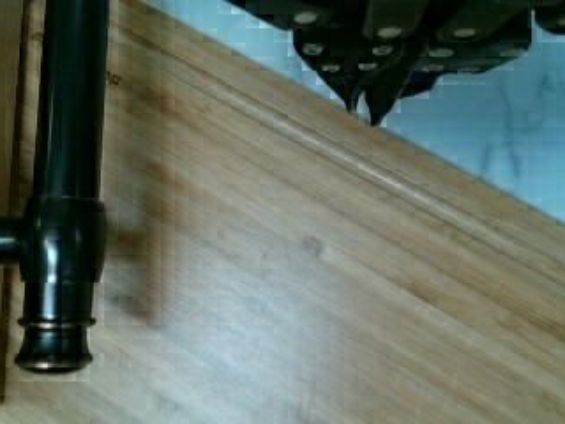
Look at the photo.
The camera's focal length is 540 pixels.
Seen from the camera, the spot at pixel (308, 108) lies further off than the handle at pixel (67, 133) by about seven centimetres.
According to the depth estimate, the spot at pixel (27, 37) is twenty-six centimetres from the camera.
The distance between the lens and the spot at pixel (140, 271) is twenty-five centimetres.
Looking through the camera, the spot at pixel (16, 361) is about eighteen centimetres away.
